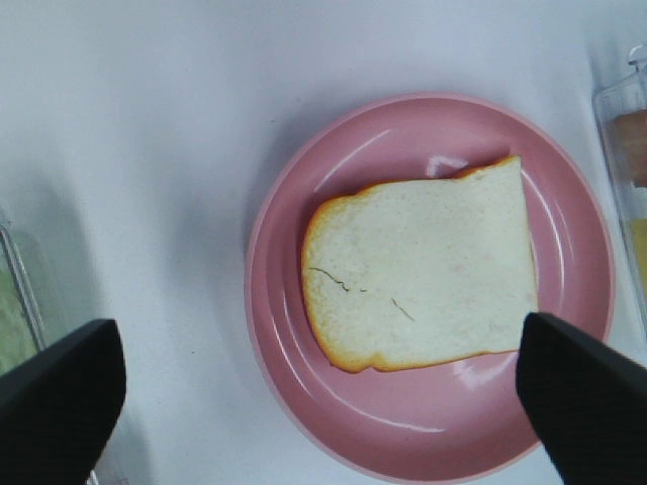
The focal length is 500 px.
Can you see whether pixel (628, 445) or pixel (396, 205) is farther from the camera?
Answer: pixel (396, 205)
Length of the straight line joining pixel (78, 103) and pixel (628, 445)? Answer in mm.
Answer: 272 millimeters
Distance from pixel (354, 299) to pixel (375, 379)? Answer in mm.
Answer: 55 millimeters
